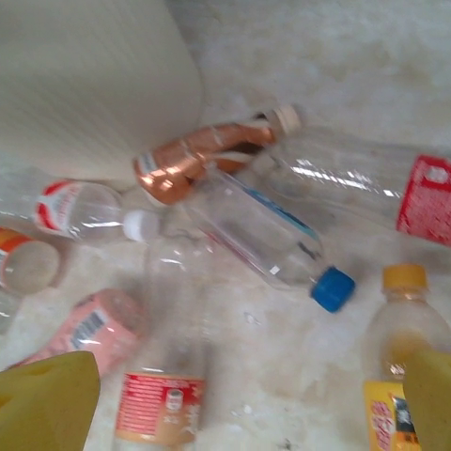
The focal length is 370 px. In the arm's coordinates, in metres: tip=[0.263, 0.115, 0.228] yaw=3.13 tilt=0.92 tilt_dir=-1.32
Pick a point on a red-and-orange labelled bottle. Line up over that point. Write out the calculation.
Red-and-orange labelled bottle: at (164, 395)
Where the gripper would land: (343, 386)
Error right in the picture ~ -0.121 m
Error up in the picture ~ -0.004 m
Picture right, in the arm's axes = (cos(yaw), sin(yaw)) = (cos(3.13), sin(3.13)) = (-1.000, 0.012)
Picture up, in the arm's axes = (-sin(yaw), cos(yaw)) = (-0.012, -1.000)
Move = error right * picture right + error up * picture up = -0.121 * (-1.000, 0.012) + (-0.004) * (-0.012, -1.000) = (0.121, 0.003) m
Target = tip + move = (0.263, 0.115) + (0.121, 0.003) = (0.384, 0.118) m
Distance to move = sqrt(0.121**2 + 0.003**2) = 0.121 m
Lined up before moving (within 0.02 m)? 0.121 >= 0.02, so no
